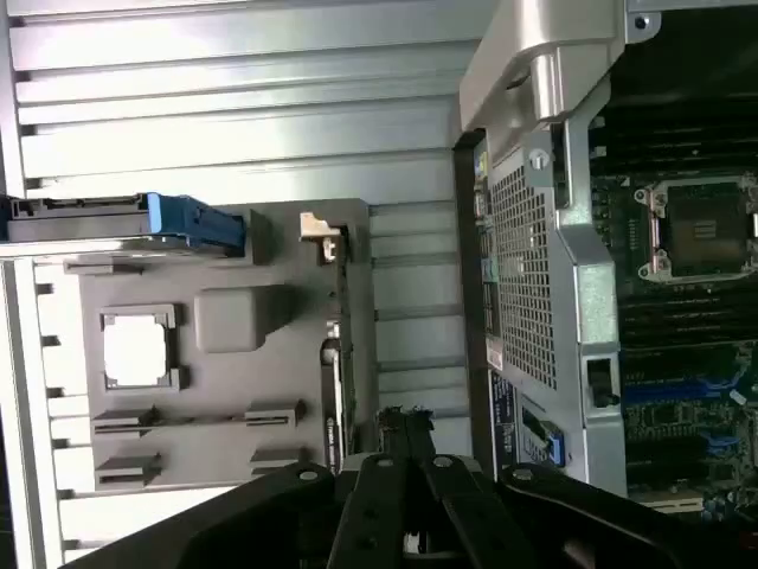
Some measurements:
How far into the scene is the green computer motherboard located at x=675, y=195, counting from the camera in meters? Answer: 0.335
